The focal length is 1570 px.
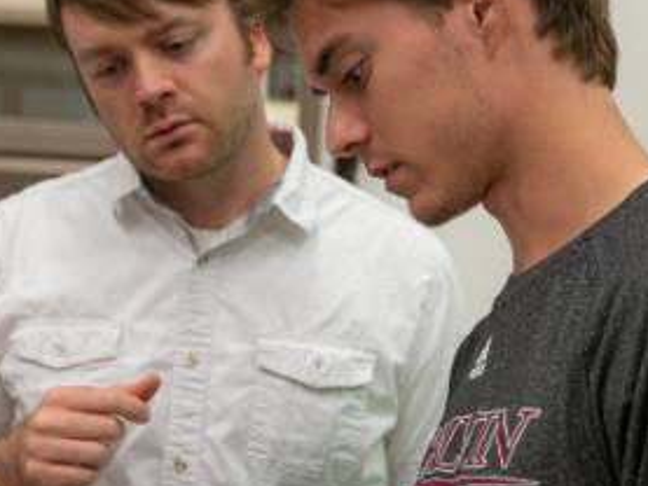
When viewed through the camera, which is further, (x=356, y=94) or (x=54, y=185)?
(x=54, y=185)

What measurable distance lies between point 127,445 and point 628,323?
767 mm

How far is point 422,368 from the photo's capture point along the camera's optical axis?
1535mm

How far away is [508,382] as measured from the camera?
933mm

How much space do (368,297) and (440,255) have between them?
3.9 inches

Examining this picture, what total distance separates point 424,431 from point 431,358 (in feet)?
0.23

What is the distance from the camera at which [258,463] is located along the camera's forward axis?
1483mm

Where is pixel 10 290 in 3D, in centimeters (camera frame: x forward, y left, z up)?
(154, 31, -5)

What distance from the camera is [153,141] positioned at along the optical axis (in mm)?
1493

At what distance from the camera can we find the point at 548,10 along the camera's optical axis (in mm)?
973

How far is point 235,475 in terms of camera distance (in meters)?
1.48

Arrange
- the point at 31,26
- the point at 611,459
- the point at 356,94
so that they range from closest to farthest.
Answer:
1. the point at 611,459
2. the point at 356,94
3. the point at 31,26

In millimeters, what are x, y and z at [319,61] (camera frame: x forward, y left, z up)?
(1037, 3, 119)

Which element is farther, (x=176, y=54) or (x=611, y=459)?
(x=176, y=54)

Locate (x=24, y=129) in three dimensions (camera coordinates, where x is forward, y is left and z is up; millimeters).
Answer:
(3712, 716, 272)

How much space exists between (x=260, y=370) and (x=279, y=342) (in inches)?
1.3

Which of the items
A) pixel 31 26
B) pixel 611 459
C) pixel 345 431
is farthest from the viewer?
pixel 31 26

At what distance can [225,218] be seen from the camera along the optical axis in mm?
1580

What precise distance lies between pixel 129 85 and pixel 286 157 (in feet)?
0.78

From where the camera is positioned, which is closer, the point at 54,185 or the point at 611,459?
the point at 611,459

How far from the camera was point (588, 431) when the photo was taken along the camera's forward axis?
0.86m

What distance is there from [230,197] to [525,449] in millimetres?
741

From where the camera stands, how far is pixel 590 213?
953 millimetres
